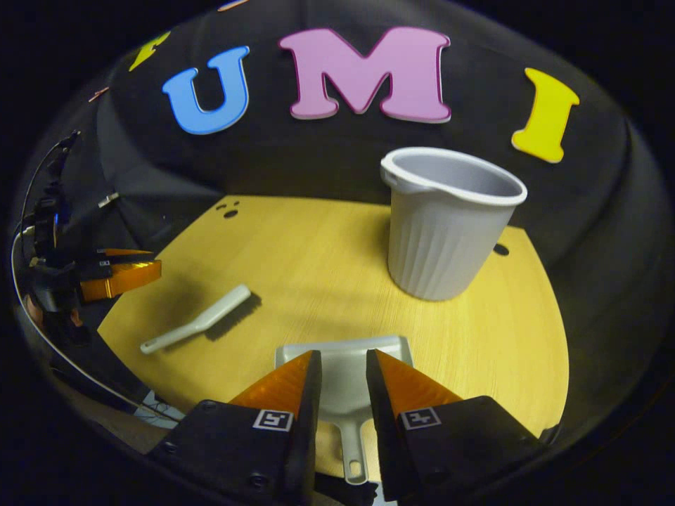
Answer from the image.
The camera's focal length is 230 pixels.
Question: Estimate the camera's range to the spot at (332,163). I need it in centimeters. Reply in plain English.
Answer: In camera coordinates, the spot at (332,163) has a depth of 55.4 centimeters.

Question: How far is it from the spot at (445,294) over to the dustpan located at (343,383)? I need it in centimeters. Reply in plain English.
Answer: The spot at (445,294) and the dustpan located at (343,383) are 24.5 centimeters apart.

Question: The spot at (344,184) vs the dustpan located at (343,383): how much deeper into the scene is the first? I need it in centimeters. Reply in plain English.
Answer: Relative to the dustpan located at (343,383), the spot at (344,184) is further back by 33.8 centimeters.

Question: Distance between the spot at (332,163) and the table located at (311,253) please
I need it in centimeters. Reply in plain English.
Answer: The distance separating the spot at (332,163) and the table located at (311,253) is roughly 27.6 centimeters.

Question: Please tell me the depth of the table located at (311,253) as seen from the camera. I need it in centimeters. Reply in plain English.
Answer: The photo places the table located at (311,253) at a depth of 52.3 centimeters.

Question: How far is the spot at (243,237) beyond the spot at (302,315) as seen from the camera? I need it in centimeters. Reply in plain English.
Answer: The distance from the camera to the spot at (243,237) minus the distance to the spot at (302,315) comes out to 20.5 centimeters.

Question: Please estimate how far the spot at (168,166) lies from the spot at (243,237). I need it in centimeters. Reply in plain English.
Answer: Straight-line distance, the spot at (168,166) to the spot at (243,237): 51.8 centimeters.

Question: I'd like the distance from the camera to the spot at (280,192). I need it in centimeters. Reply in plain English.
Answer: The camera's distance to the spot at (280,192) comes out to 69.9 centimeters.

